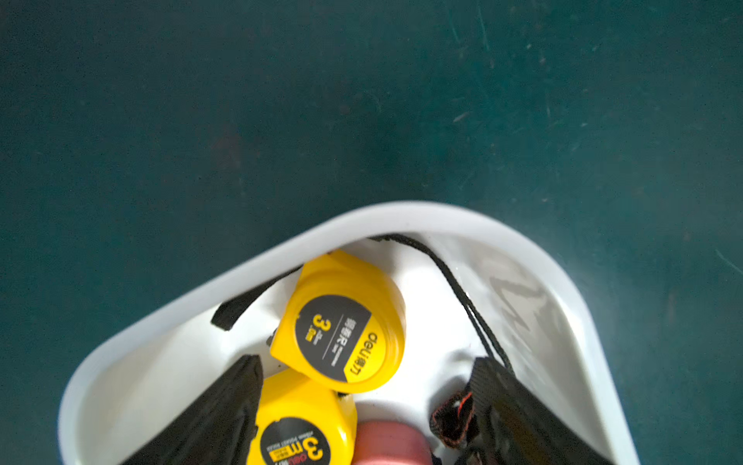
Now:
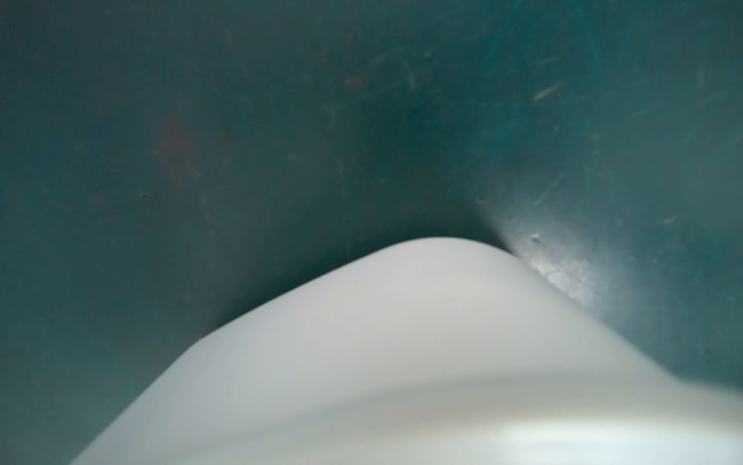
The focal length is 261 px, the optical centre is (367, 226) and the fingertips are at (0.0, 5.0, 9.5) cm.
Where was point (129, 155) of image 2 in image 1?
[191, 150]
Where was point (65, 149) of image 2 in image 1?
[147, 145]
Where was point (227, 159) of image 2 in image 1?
[260, 154]
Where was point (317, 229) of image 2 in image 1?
[317, 203]
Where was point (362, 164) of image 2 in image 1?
[349, 159]
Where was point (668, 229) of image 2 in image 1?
[545, 205]
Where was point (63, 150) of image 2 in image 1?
[146, 145]
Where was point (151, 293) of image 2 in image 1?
[195, 249]
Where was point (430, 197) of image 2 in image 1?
[393, 181]
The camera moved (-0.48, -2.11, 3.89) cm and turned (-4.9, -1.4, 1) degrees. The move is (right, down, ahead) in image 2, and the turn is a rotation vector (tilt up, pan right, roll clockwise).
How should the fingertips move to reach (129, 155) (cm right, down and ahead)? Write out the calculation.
Same point in image 1: (191, 150)
Lens distortion: small
Corrected for the turn = (191, 150) rotated by (4.9, 1.4, -1) degrees = (194, 130)
Parallax in x = 194 - 129 = 65 px
Pixels from centre = 194 - 367 = -173 px
Depth = (focal length * move right - pixels from centre * move ahead) / parallax = (261 * (-0.48) - (-173) * 3.89) / 65 = (-125.28 - (-672.97)) / 65 = 547.69 / 65 = 8.4 cm
Right of the camera: about -7.8 cm
Down from the camera: about -2.1 cm
From the fingertips = (right, down, depth) - fingertips = (-7.8, -2.1, 8.4) - (0.0, 5.0, 9.5) = (-7.8, -7.1, -1.1) cm
Would the fingertips close on that exact spot? no
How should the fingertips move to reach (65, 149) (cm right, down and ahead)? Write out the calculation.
Same point in image 1: (147, 145)
Lens distortion: small
Corrected for the turn = (147, 145) rotated by (4.9, 1.4, -1) degrees = (150, 126)
Parallax in x = 150 - 65 = 85 px
Pixels from centre = 150 - 367 = -217 px
Depth = (focal length * move right - pixels from centre * move ahead) / parallax = (261 * (-0.48) - (-217) * 3.89) / 85 = (-125.28 - (-844.13)) / 85 = 718.85 / 85 = 8.5 cm
Right of the camera: about -9.9 cm
Down from the camera: about -2.3 cm
From the fingertips = (right, down, depth) - fingertips = (-9.9, -2.3, 8.5) - (0.0, 5.0, 9.5) = (-9.9, -7.3, -1.0) cm
Would the fingertips close on that exact spot? no
